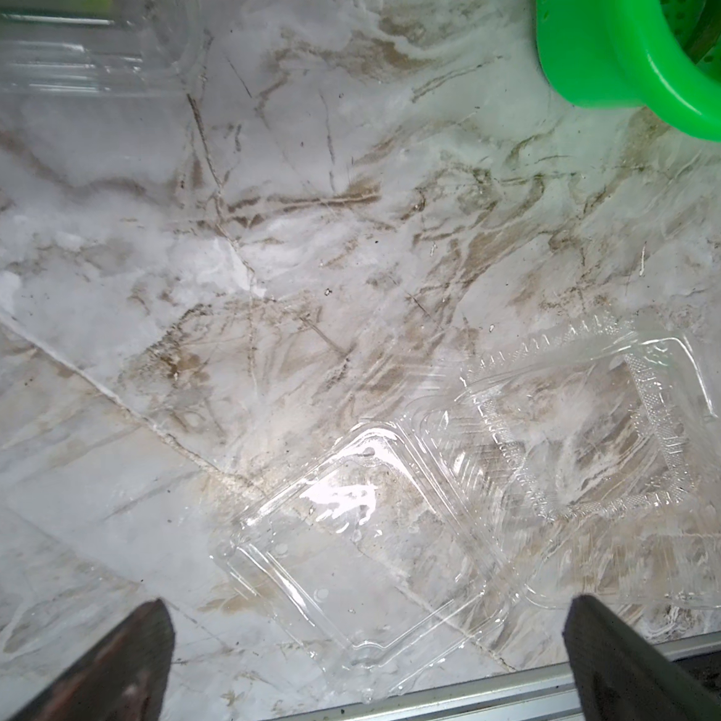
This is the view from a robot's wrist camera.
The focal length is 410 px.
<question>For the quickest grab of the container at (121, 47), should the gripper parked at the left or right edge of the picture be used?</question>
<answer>Left.</answer>
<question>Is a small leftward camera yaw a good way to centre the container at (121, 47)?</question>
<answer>Yes.</answer>
